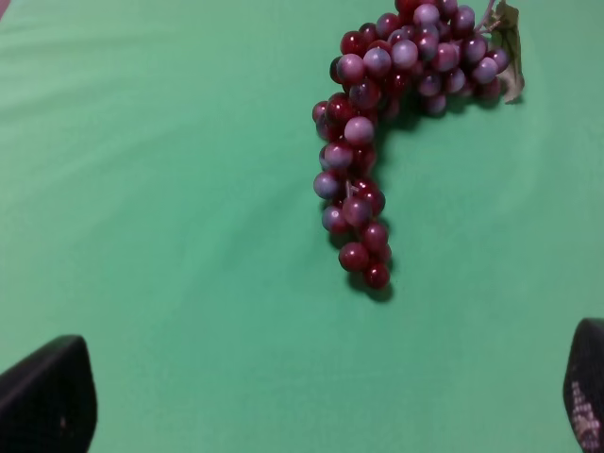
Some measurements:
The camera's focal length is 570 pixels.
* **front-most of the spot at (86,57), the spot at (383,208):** the spot at (383,208)
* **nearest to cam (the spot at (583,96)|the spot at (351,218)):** the spot at (351,218)
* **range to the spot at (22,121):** 41 cm
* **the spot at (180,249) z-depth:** 37 cm
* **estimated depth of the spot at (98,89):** 42 cm
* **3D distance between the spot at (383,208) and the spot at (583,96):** 21 cm
